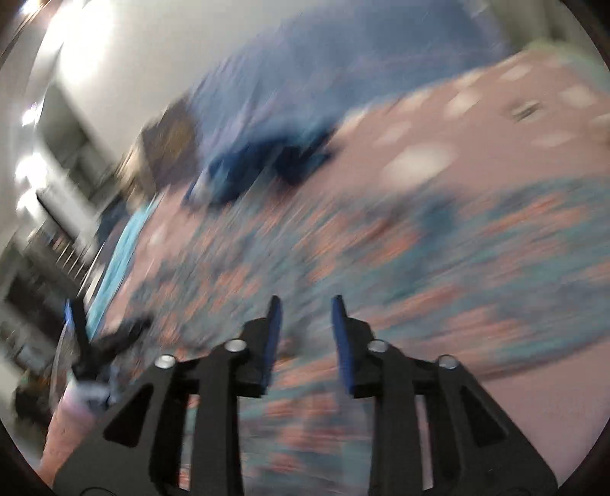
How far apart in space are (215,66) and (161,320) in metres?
1.18

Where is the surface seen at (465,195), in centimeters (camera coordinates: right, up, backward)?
(15.2, 4.4, -18.1)

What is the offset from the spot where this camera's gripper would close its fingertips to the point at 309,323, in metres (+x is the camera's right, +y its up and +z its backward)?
(0.002, -0.030, -0.051)

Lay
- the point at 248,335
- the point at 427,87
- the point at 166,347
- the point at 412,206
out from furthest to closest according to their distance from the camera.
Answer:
the point at 427,87 → the point at 166,347 → the point at 412,206 → the point at 248,335

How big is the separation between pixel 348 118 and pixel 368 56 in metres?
0.31

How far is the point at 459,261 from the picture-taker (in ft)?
0.47

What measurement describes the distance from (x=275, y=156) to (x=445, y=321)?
0.968ft

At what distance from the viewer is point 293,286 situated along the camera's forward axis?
0.717 feet

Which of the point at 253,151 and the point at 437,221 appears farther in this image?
the point at 253,151

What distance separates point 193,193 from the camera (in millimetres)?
467

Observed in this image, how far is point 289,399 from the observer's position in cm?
13.8

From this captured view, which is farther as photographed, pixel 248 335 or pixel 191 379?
pixel 248 335

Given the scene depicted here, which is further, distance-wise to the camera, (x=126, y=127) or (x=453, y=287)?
(x=126, y=127)

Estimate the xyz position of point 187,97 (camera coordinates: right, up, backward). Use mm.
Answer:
(-613, 746, -923)

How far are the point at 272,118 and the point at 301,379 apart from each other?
904mm

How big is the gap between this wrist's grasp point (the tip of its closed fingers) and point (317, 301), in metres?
0.07

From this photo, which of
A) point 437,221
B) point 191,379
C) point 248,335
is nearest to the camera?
point 191,379

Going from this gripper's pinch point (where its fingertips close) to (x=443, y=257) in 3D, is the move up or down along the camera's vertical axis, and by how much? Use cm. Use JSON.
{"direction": "up", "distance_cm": 2.4}

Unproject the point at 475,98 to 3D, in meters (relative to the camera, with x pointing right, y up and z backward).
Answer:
(0.415, 0.348, -0.371)

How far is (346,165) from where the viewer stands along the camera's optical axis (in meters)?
0.33

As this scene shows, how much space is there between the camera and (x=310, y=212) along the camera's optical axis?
0.911ft

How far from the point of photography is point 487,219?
15.0 centimetres

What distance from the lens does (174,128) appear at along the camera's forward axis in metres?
0.99

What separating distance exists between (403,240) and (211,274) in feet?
0.79

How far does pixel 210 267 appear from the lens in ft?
1.01

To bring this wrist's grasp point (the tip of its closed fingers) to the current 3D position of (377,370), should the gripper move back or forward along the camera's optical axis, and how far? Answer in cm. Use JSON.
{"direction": "back", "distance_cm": 6.2}

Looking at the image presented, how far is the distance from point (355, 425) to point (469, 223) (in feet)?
0.56
